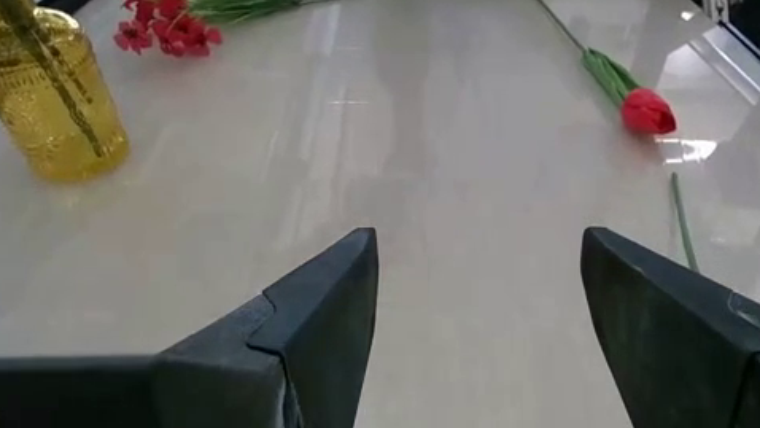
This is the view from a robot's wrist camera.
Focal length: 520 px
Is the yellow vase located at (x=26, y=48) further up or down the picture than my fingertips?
up
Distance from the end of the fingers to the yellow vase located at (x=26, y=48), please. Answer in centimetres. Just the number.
32.3
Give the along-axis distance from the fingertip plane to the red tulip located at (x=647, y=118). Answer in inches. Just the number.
11.5
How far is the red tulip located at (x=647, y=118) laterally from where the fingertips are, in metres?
0.156 to the right
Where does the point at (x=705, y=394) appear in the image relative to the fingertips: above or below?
below
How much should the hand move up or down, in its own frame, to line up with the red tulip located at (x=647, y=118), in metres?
0.048 down
